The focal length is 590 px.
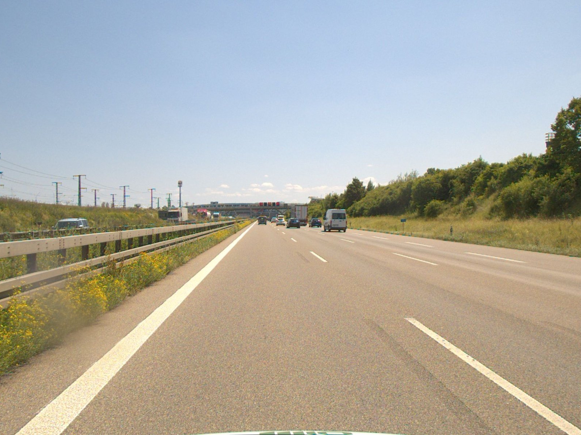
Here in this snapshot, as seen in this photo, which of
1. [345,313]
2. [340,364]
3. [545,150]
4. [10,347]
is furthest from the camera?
[545,150]

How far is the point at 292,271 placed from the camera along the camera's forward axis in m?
16.9

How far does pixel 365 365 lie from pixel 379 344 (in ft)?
3.71

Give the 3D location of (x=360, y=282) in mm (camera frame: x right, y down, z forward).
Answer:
(1668, 1499, 14163)

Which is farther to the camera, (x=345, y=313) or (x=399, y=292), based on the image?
(x=399, y=292)

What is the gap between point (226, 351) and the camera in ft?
22.0

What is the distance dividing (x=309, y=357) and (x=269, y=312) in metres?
3.08

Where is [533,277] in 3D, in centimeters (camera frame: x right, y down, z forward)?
(655, 155, 1601)

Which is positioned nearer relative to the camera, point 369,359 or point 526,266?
point 369,359

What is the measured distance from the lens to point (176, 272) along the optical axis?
1633cm

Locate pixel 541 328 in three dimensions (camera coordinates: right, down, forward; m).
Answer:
(3.58, 1.52, 8.48)

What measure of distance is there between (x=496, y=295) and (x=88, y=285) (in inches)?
318

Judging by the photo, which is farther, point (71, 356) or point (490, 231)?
point (490, 231)

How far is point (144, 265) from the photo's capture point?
12433mm

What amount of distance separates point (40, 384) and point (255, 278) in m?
9.55

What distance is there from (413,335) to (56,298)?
4.97 m

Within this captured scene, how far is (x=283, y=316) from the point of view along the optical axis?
30.2 feet

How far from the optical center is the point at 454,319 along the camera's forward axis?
9.09 meters

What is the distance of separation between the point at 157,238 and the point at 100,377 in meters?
13.9

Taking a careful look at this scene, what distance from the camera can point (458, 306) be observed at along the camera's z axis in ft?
34.8

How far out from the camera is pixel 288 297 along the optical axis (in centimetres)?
1141

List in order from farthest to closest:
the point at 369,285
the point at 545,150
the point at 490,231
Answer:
the point at 545,150 → the point at 490,231 → the point at 369,285

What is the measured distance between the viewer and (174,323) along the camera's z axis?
8557 millimetres
